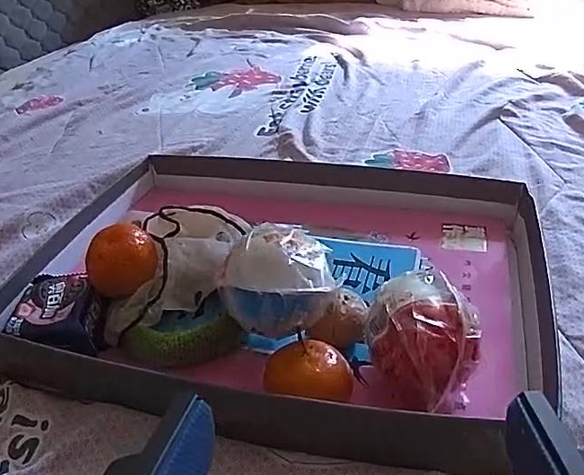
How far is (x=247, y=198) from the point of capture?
42.8 cm

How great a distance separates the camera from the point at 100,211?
393mm

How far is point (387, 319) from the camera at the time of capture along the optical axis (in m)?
0.233

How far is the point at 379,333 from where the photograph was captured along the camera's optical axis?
236mm

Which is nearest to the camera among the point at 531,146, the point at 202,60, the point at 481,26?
the point at 531,146

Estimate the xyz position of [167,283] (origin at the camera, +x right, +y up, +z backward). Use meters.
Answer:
(-0.063, -0.023, -0.273)

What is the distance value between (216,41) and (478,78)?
418mm

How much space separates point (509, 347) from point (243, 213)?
22.0 centimetres

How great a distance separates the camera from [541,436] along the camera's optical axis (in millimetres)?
92

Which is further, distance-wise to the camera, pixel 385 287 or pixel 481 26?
pixel 481 26

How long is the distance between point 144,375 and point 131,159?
319 millimetres

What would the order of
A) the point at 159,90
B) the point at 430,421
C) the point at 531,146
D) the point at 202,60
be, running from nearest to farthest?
the point at 430,421 → the point at 531,146 → the point at 159,90 → the point at 202,60

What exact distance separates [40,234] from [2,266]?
0.141 feet

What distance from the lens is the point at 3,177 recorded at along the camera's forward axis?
1.618ft

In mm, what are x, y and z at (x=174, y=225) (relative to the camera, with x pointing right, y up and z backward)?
(-64, 7, -296)

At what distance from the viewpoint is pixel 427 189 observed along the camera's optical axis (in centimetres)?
39.2

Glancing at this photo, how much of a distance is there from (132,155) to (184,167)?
0.317ft

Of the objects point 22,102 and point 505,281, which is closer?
point 505,281

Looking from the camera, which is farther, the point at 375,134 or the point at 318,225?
the point at 375,134

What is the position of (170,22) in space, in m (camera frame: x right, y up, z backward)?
(-0.247, 0.421, -1.015)

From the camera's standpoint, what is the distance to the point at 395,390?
22.5 cm

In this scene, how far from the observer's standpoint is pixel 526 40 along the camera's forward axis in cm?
81.4

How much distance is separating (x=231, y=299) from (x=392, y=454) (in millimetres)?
96
